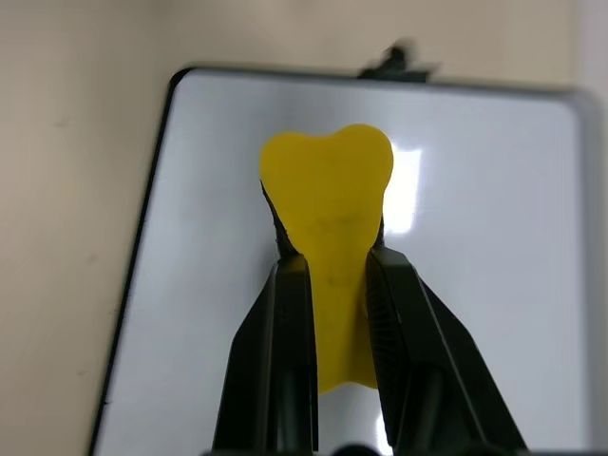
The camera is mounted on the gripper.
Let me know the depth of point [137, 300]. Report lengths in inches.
around 6.5 in
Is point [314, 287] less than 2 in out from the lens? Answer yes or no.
no
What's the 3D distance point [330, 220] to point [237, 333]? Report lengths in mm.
around 41 mm
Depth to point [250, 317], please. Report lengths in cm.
around 7.3 cm
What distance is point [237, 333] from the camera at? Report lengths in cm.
around 7.0 cm
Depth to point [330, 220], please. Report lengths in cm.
around 9.9 cm
